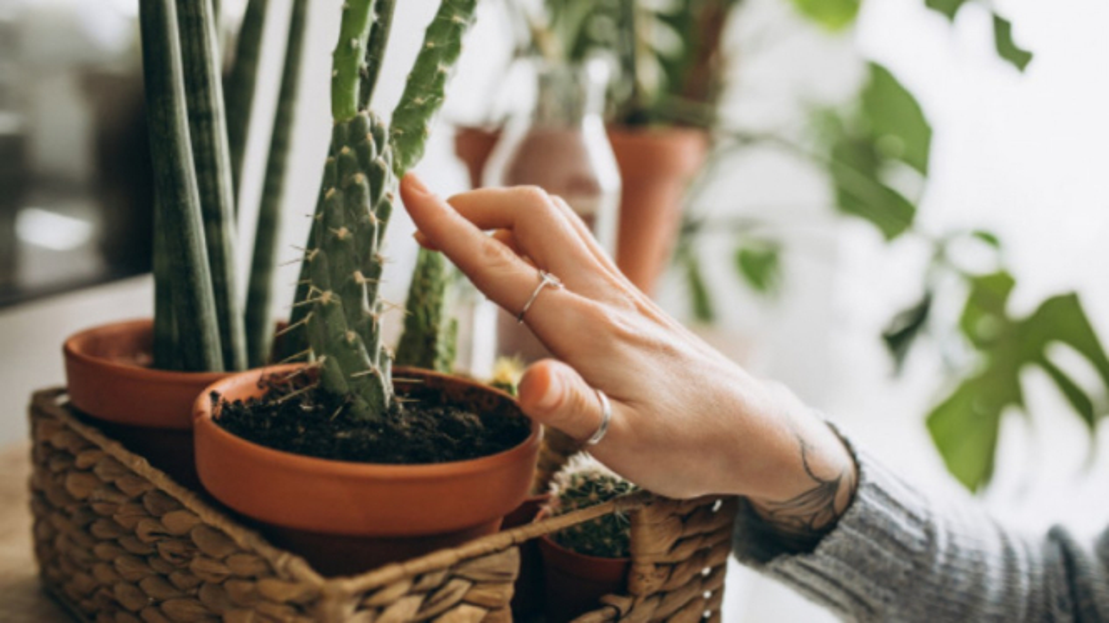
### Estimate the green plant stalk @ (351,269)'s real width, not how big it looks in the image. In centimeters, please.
It's about 2.6 cm across.

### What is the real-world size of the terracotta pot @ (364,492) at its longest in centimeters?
It comes to about 12.0 cm.

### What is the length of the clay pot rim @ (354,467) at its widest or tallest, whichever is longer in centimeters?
It's 12.6 cm long.

